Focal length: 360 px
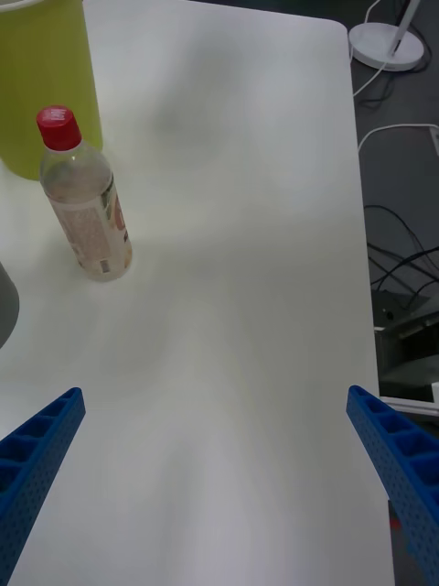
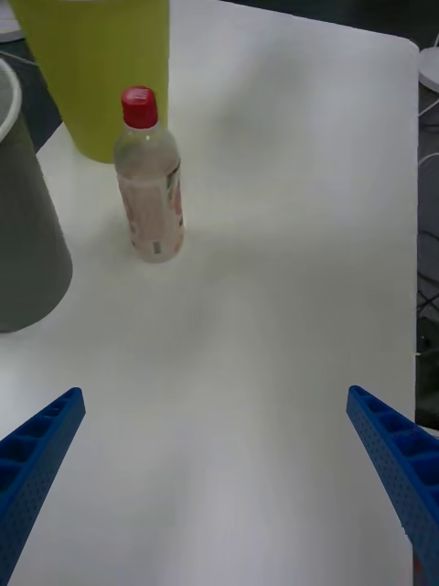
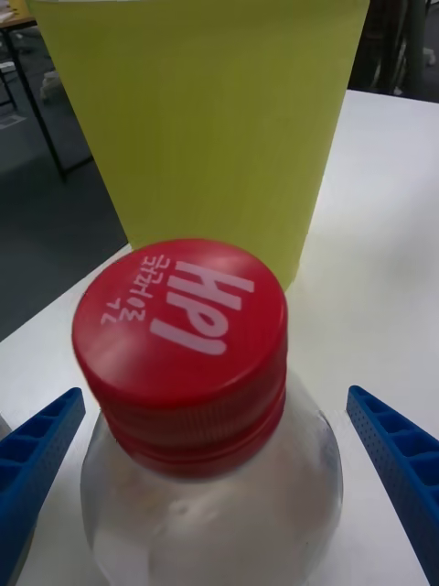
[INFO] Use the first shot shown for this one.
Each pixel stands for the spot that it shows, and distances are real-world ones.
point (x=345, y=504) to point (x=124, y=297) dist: 334mm.
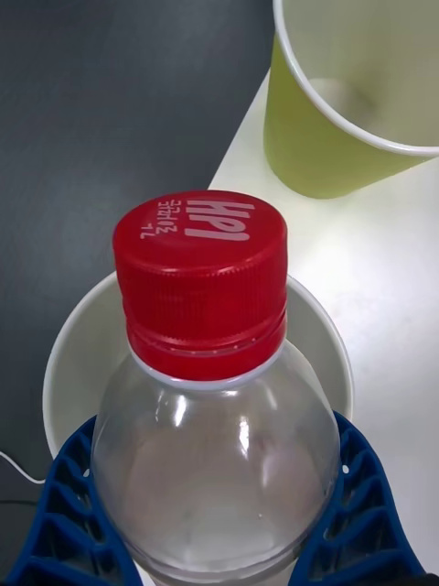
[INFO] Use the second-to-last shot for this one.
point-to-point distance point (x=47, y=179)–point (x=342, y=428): 2132mm.
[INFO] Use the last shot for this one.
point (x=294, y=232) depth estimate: 470mm.
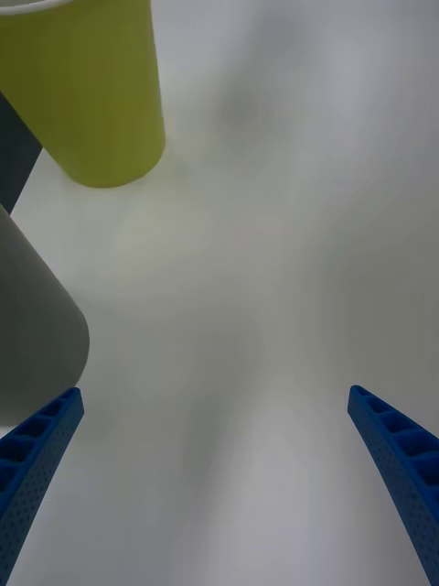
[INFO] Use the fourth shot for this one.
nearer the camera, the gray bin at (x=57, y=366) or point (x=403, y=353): The gray bin at (x=57, y=366).
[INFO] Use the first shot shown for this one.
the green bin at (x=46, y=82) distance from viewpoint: 416mm.
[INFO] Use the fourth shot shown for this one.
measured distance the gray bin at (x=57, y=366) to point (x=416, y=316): 438mm.
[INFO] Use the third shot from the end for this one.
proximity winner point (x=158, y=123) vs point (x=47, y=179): Point (x=158, y=123).
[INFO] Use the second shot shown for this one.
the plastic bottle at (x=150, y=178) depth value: 355mm.
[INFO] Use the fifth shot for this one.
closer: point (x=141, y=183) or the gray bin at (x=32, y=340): The gray bin at (x=32, y=340).
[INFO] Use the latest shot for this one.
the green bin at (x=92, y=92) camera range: 351mm.
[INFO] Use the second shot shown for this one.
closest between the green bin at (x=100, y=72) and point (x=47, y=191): Point (x=47, y=191).
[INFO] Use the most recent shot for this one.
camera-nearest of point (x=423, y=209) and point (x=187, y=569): Point (x=187, y=569).
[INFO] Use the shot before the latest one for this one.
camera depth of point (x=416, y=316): 473mm.
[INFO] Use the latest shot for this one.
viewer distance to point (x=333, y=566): 308mm.
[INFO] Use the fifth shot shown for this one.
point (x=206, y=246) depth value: 442mm.
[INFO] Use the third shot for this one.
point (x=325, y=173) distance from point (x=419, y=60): 753mm.
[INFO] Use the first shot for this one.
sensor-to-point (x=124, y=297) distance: 451mm.
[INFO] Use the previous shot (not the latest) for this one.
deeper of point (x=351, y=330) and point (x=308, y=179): Point (x=351, y=330).
